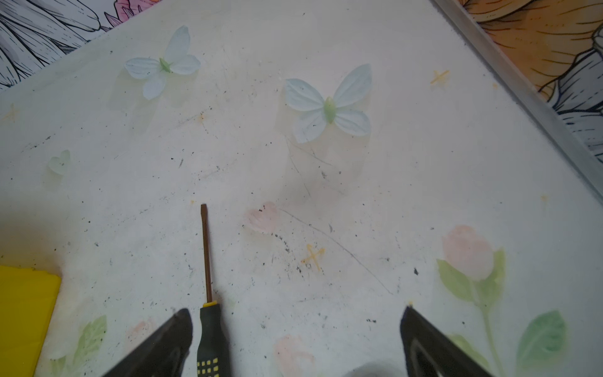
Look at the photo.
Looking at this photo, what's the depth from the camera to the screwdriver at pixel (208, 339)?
18.9 cm
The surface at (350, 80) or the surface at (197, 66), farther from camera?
the surface at (197, 66)
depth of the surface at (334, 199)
21.9 cm
